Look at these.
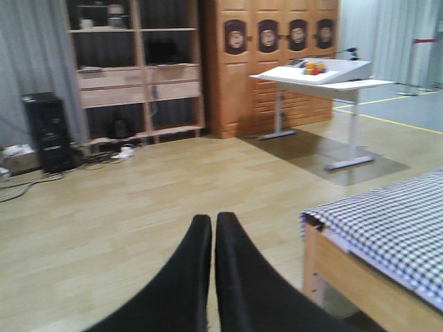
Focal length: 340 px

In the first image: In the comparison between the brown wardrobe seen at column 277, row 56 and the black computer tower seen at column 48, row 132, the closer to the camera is the black computer tower.
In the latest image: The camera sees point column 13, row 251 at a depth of one hundred eighty-three centimetres.
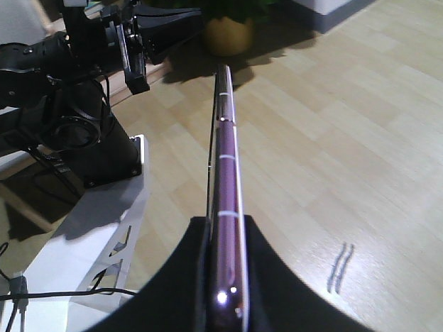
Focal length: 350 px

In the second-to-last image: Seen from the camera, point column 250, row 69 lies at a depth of three hundred sixty-six centimetres.
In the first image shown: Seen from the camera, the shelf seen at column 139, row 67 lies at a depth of three hundred thirty-one centimetres.
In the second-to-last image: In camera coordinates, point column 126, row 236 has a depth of one hundred ninety-four centimetres.
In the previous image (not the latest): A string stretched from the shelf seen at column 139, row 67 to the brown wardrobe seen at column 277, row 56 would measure one hundred fifty centimetres.
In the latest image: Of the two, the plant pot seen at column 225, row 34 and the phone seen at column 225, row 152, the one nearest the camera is the phone.
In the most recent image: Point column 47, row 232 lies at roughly one hundred forty-seven centimetres from the camera.
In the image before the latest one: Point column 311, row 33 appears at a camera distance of three hundred ninety-one centimetres.
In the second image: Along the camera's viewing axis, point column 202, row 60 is one hundred ninety-six centimetres out.
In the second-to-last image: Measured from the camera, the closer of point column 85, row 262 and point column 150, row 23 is point column 85, row 262.
